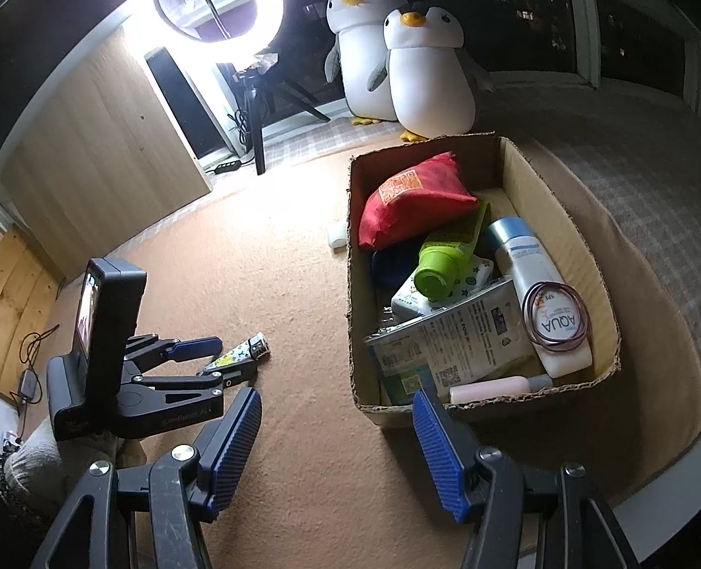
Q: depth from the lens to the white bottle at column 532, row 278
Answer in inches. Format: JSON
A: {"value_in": 7.7}
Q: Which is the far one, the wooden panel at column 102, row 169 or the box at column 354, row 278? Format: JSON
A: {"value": "wooden panel"}
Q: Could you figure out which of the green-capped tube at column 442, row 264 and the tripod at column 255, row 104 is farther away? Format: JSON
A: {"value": "tripod"}
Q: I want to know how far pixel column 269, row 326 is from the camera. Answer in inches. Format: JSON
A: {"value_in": 11.2}
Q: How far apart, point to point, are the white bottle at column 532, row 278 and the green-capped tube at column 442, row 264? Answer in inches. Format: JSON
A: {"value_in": 2.9}
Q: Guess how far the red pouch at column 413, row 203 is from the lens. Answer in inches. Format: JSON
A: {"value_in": 9.0}
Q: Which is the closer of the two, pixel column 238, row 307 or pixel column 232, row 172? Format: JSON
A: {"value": "pixel column 238, row 307"}
